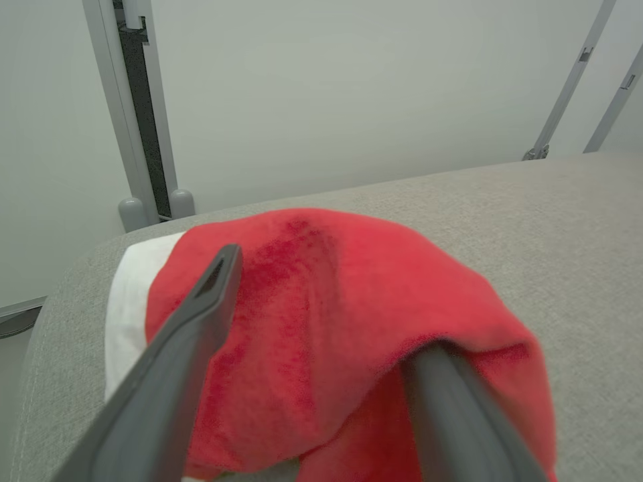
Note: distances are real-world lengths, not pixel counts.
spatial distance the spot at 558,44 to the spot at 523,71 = 11.6 centimeters
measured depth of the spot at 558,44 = 79.2 centimeters
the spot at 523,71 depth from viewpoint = 79.3 centimeters
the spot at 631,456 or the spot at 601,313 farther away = the spot at 601,313
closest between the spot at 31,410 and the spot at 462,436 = the spot at 462,436
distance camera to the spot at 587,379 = 19.5 centimeters
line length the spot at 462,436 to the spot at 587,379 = 19.8 centimeters
